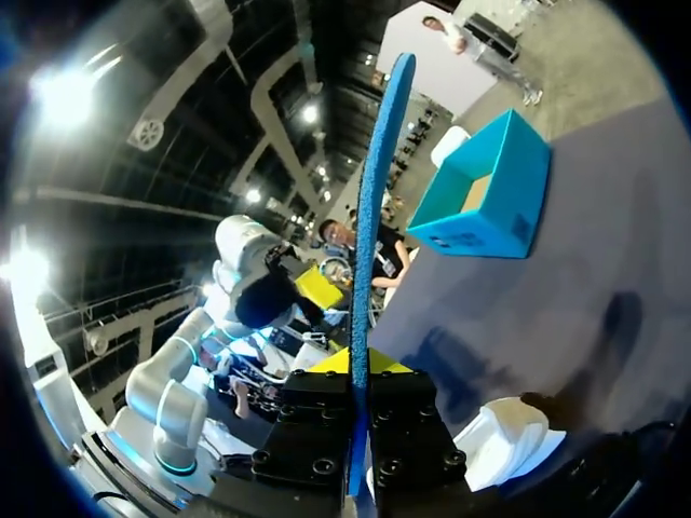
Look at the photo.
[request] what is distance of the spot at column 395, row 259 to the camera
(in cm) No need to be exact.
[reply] 182
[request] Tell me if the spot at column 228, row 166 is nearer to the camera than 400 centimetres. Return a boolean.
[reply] false
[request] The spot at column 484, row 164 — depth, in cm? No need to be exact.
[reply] 57
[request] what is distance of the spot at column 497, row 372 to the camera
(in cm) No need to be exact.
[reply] 28
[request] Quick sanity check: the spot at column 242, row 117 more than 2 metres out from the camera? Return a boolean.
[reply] true
